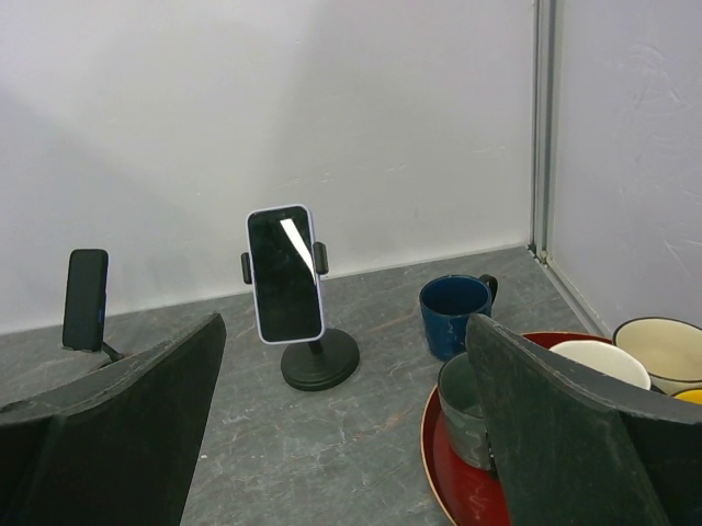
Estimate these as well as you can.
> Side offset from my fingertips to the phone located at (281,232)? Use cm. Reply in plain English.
The lateral shift required before the jaws line up with the phone located at (281,232) is 7 centimeters to the left.
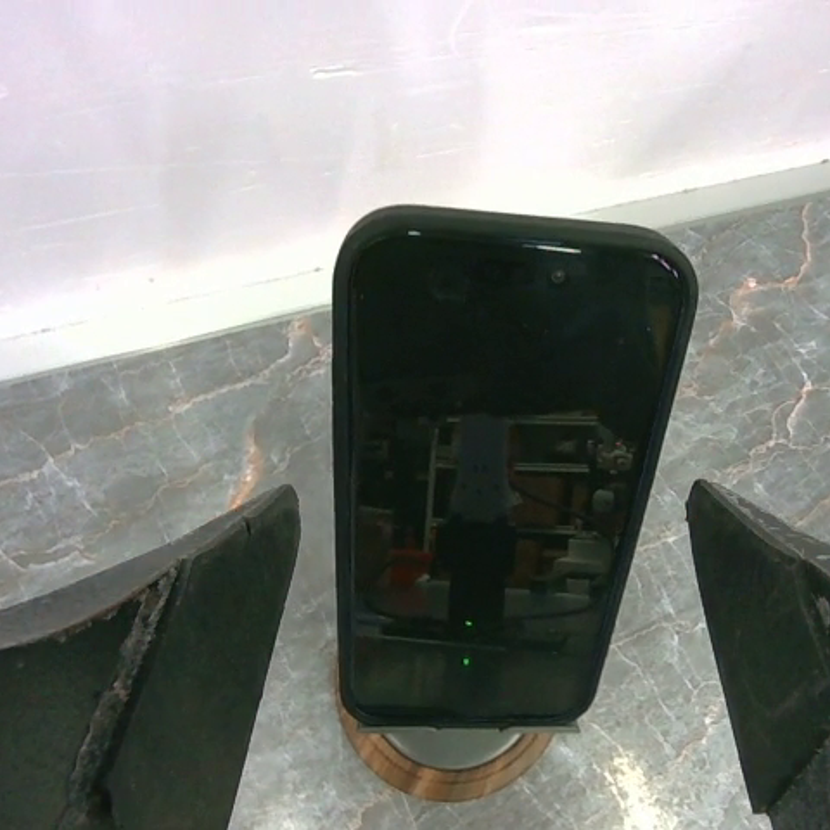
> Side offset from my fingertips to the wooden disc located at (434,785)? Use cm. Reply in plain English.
The lateral shift required before the jaws line up with the wooden disc located at (434,785) is 2 centimeters to the left.
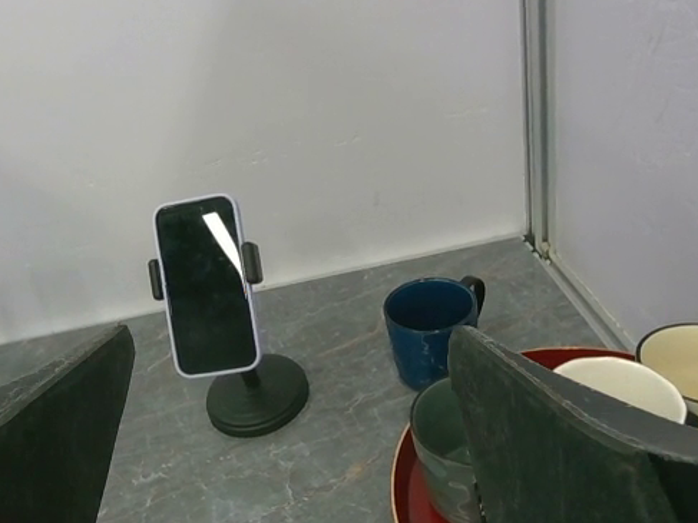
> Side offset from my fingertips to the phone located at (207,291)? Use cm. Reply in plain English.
The lateral shift required before the jaws line up with the phone located at (207,291) is 7 centimeters to the left.
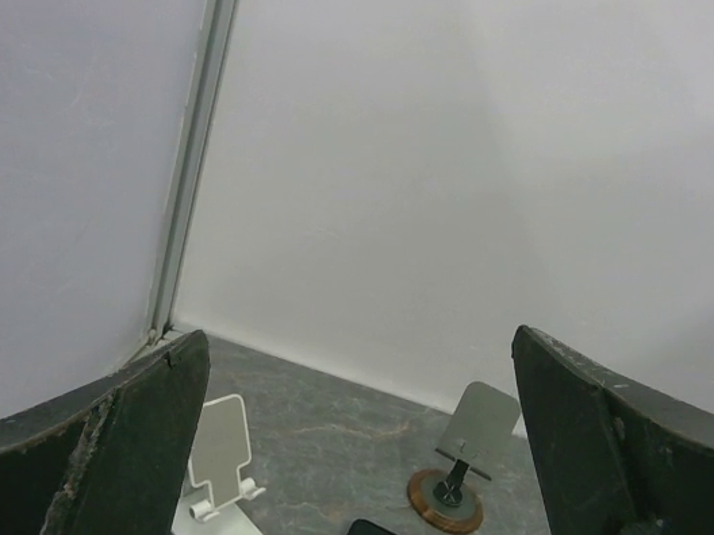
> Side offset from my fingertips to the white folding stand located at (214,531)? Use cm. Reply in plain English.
The lateral shift required before the jaws line up with the white folding stand located at (214,531) is 14 centimeters to the left.
